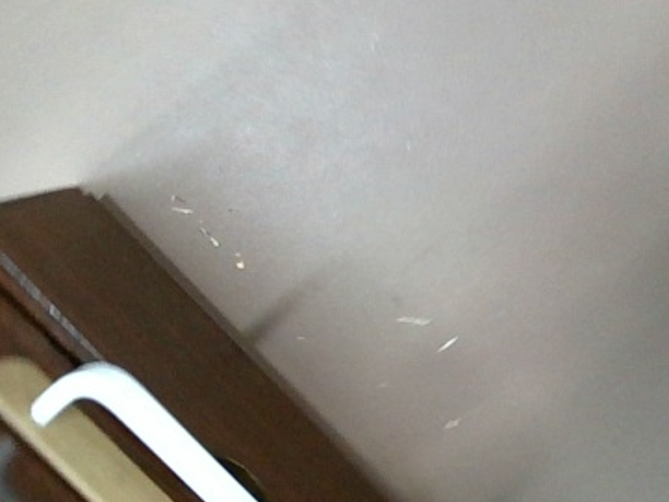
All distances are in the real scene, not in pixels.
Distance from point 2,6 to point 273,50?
~0.152 m
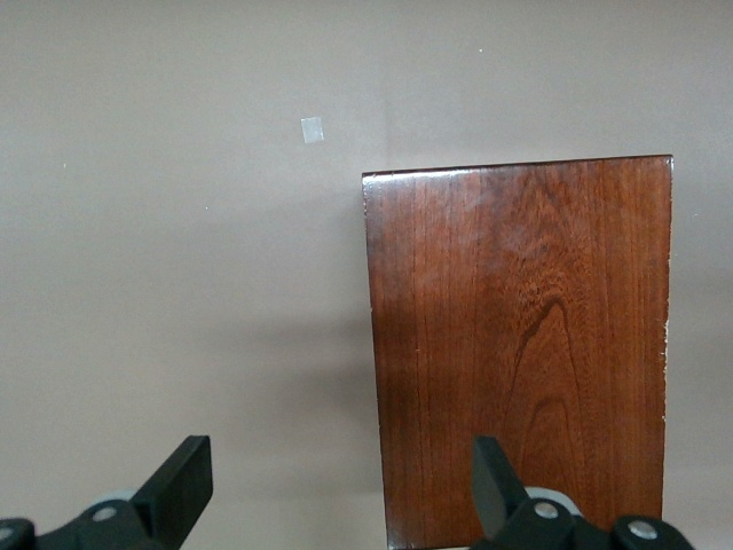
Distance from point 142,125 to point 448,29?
~0.396 m
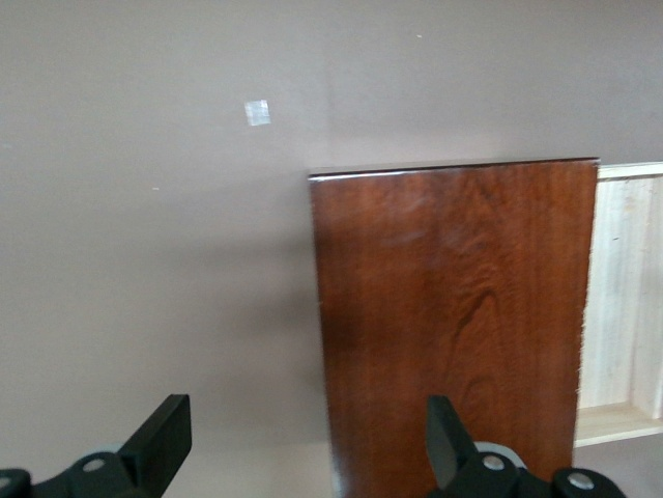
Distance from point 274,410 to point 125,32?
~0.548 m
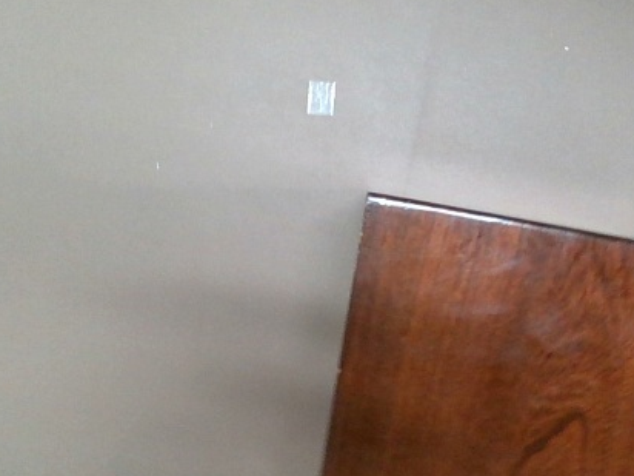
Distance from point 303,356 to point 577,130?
~0.339 m
